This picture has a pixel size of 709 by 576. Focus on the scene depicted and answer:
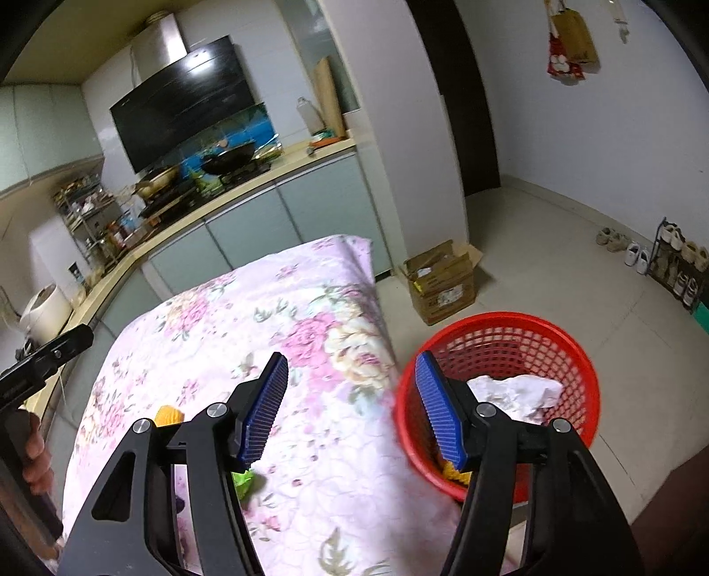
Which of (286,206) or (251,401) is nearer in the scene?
(251,401)

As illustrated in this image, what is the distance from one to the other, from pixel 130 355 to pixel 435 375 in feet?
2.062

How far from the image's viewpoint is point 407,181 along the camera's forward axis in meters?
0.962

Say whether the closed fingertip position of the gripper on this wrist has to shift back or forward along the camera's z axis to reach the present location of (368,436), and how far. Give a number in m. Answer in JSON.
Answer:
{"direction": "forward", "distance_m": 0.074}

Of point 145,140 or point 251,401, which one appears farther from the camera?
point 145,140

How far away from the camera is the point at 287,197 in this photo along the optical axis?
3.700 ft

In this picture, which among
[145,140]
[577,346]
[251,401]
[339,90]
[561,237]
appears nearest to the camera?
[251,401]

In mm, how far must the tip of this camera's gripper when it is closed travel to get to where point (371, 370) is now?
145

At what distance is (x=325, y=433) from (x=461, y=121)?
223.3cm

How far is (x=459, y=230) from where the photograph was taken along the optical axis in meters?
1.140

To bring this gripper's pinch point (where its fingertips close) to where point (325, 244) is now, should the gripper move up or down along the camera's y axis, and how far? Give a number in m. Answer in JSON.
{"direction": "up", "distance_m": 0.126}

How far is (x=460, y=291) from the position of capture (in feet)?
3.641

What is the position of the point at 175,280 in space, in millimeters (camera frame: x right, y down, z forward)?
(-879, -53, 1152)

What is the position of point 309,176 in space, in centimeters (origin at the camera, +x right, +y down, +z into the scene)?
(-18.5, -49.9, 110.4)

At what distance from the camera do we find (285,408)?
0.256 metres

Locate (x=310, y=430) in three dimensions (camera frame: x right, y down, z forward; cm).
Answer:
(-3.8, 12.9, 22.7)

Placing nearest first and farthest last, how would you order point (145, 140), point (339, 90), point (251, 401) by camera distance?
1. point (251, 401)
2. point (339, 90)
3. point (145, 140)

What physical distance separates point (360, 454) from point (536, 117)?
217.6 cm

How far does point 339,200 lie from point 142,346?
100.3 cm

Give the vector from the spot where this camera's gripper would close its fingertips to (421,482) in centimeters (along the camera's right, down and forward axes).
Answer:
(5.4, 11.4, 4.2)

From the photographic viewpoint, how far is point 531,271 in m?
1.178

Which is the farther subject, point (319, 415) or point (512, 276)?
point (512, 276)

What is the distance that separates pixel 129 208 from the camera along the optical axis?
1.243 m

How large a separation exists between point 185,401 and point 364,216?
1.141 meters

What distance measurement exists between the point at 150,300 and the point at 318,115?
134.8 cm

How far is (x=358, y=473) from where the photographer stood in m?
0.181

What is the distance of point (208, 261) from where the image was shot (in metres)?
1.162
